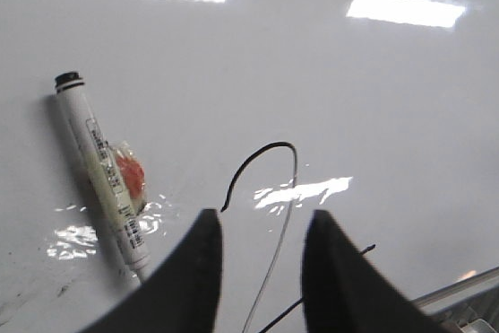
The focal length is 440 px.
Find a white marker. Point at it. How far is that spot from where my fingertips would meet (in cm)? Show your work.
Where the fingertips would meet: pixel (264, 240), depth: about 11.6 cm
White marker: pixel (103, 170), depth: about 25.1 cm
Forward = object depth - fingertip depth = 25.1 - 11.6 = 13.5 cm
Right of the fingertips: about -9.2 cm
Down from the fingertips: about -0.2 cm
Distance = sqrt(forward^2 + right^2 + down^2) = sqrt(13.5^2 + (-9.2)^2 + (-0.2)^2) = 16.3 cm
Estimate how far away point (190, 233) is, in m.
0.095
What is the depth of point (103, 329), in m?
0.062
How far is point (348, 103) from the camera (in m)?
0.401
